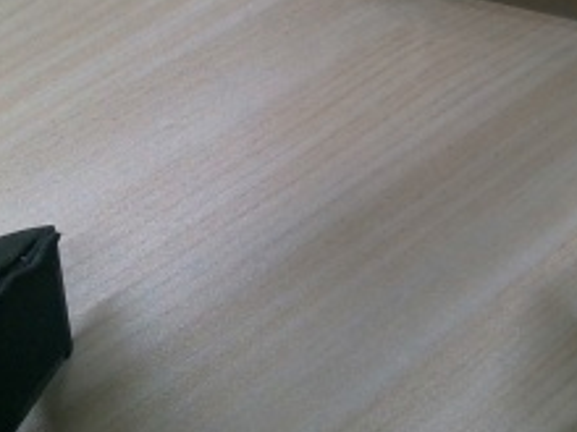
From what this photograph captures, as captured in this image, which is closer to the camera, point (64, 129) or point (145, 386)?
point (145, 386)

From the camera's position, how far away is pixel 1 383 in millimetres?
68

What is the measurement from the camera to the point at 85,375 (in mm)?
94

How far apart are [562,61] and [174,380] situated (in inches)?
4.14

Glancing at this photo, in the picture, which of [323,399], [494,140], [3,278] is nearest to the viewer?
[3,278]

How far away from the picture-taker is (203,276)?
10.2 cm

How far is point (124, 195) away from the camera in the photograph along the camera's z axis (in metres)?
0.11

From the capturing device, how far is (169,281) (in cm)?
10.2

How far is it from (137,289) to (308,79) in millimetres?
57

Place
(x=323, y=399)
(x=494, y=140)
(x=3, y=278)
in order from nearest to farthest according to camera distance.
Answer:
(x=3, y=278) → (x=323, y=399) → (x=494, y=140)

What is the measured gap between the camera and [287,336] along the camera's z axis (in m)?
0.10

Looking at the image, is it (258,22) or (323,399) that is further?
(258,22)

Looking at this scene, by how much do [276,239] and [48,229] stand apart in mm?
40

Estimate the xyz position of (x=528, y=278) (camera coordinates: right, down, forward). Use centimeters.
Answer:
(4.3, 1.1, 10.2)

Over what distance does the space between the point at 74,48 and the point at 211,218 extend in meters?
0.05

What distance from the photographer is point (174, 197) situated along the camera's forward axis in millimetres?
109

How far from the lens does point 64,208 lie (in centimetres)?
10.8

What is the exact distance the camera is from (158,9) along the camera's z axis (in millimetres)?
132

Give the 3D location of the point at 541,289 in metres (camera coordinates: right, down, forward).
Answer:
(0.045, 0.013, 0.101)

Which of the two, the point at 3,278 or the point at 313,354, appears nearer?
the point at 3,278

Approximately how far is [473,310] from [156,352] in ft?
0.18

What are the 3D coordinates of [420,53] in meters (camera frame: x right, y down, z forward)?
(0.029, -0.036, 0.126)

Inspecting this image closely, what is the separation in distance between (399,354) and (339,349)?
0.01 meters
